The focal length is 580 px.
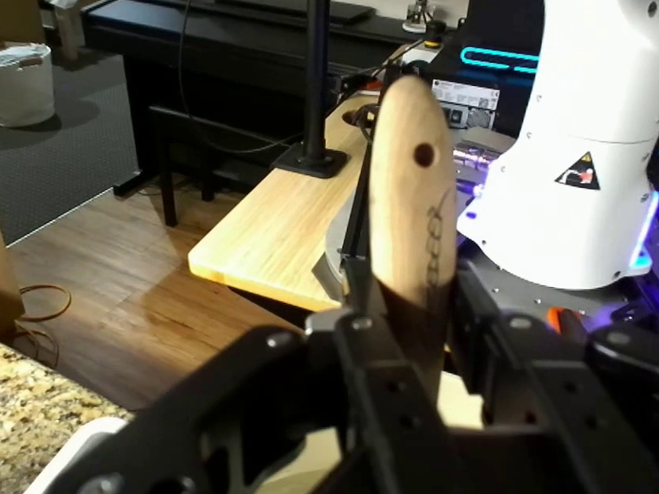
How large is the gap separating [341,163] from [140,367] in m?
1.113

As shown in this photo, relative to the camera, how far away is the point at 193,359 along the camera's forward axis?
168.5 centimetres

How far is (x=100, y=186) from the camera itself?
242.2cm

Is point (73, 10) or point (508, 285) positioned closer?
point (508, 285)

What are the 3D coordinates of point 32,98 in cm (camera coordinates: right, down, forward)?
(-145.3, -72.7, 280.1)

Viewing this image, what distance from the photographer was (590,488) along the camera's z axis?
2.99 inches

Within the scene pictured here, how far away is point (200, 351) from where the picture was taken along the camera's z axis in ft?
5.631

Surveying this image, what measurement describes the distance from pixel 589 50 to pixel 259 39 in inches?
57.82

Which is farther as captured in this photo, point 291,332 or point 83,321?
point 83,321

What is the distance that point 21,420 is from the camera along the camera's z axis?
469mm

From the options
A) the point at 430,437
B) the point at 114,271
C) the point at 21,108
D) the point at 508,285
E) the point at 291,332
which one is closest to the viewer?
the point at 430,437

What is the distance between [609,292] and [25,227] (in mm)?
2121

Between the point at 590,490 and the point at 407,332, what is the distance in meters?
0.081

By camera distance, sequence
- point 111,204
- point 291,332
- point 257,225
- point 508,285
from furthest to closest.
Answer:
point 111,204 > point 257,225 > point 508,285 > point 291,332

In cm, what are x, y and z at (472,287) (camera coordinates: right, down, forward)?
(3.6, 1.0, 15.1)

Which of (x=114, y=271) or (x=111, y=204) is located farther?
(x=111, y=204)

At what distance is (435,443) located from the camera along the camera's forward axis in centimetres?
8.4

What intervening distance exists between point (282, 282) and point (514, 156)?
25.2 centimetres

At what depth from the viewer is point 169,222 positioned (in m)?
2.240

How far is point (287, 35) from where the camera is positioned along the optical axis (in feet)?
5.929

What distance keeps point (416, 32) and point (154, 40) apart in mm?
843

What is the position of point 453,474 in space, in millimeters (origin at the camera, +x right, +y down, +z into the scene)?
(16, 30, 77)

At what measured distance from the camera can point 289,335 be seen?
12.2 centimetres
